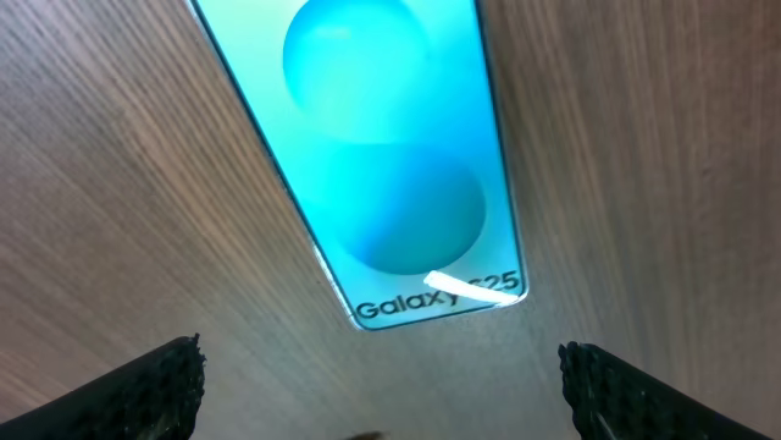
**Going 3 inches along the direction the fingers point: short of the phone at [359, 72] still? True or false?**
False.

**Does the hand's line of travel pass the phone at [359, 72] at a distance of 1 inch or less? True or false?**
False.

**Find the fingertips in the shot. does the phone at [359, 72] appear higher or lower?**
Higher.

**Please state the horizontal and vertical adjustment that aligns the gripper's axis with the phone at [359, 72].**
Left by 0.3 inches; up by 2.4 inches.

